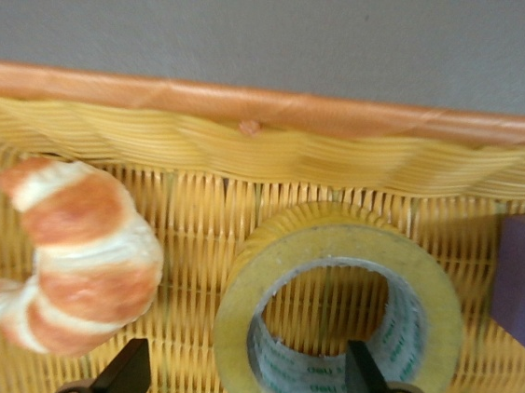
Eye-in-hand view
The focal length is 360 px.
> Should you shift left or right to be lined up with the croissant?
left
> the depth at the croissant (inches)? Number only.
5.9
